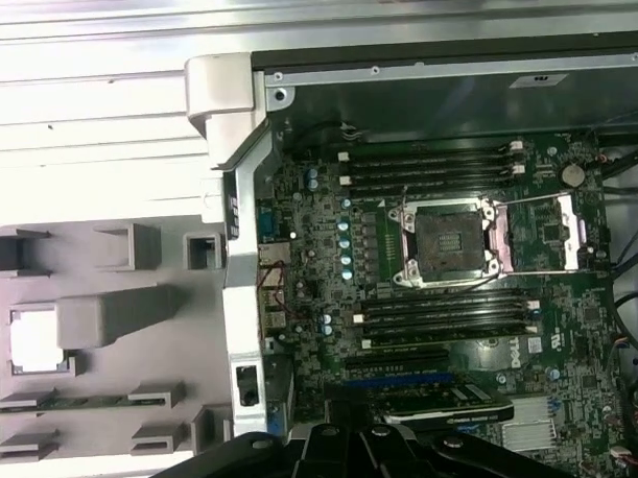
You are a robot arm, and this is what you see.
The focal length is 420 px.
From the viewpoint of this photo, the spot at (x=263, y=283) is 32.8 cm away.
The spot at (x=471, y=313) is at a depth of 35.4 cm.
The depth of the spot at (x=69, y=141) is 38.0 cm.
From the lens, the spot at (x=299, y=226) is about 35.9 cm away.
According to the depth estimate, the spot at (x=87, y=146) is 38.0 cm from the camera.
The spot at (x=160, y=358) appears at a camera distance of 36.3 cm.
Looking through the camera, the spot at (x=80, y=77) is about 38.4 cm away.
